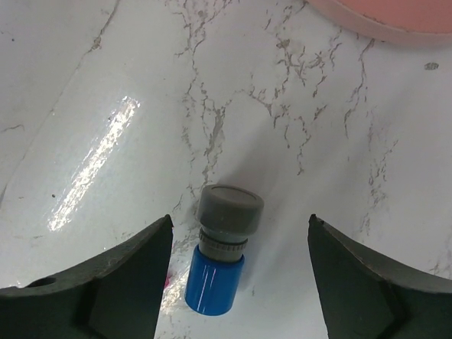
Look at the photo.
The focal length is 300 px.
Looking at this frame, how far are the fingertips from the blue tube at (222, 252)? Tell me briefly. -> The blue tube at (222, 252) is located 1.6 cm from the end effector's fingertips.
